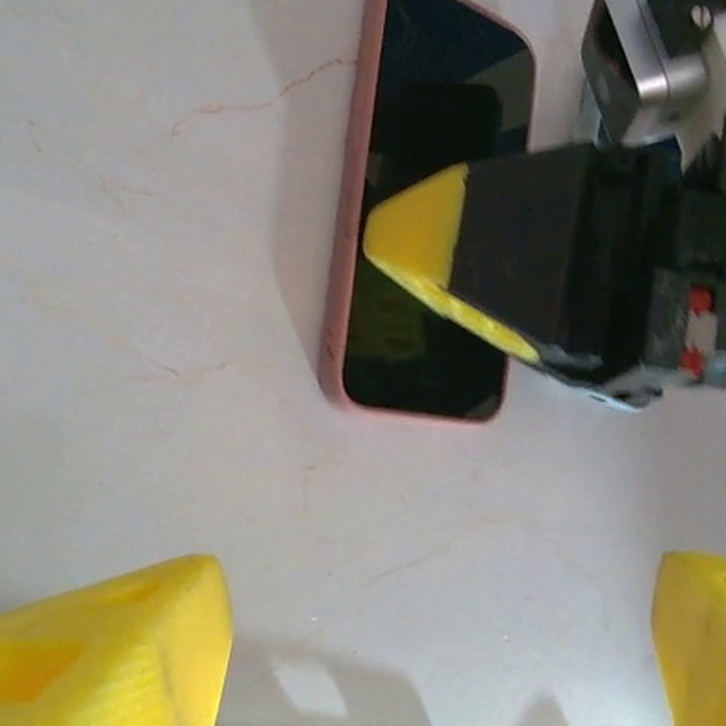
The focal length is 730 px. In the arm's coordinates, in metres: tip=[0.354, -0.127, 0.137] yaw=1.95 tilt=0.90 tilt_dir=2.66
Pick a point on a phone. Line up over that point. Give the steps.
Phone: pixel (447, 71)
Spot straight below the gripper: (110, 494)
Error right in the picture ~ 0.107 m
Error up in the picture ~ 0.135 m
Picture right, in the arm's axes = (cos(yaw), sin(yaw)) = (cos(1.95), sin(1.95)) = (-0.370, 0.929)
Picture up, in the arm's axes = (-sin(yaw), cos(yaw)) = (-0.929, -0.370)
Move = error right * picture right + error up * picture up = 0.107 * (-0.370, 0.929) + 0.135 * (-0.929, -0.370) = (-0.165, 0.049) m
New position = tip + move = (0.354, -0.127) + (-0.165, 0.049) = (0.189, -0.078) m
Length of the move = sqrt((-0.165)**2 + 0.049**2) = 0.172 m
Lined up already (within 0.02 m)? 0.172 >= 0.02, so no
